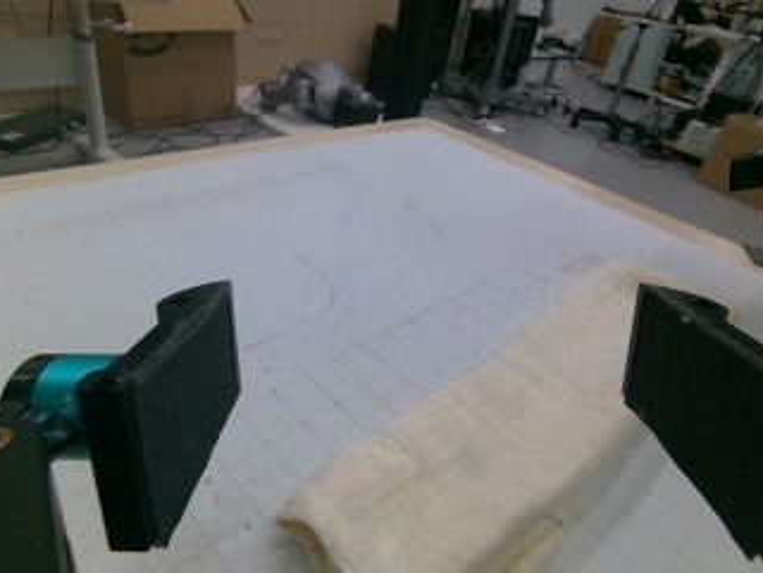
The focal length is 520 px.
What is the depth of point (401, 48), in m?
1.42
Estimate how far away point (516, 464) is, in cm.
21.1
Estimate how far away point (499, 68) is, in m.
3.75
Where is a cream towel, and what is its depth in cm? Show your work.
Pixel: (439, 497)
Edge pixels: (455, 380), (561, 528)
Apparent size = sqrt((561 - 455)**2 + (528 - 380)**2) = 182 px
True size ~ 7.4 cm
Distance from the camera = focal length * true size / apparent size = 520 * 7.4 / 182 = 21.1 cm
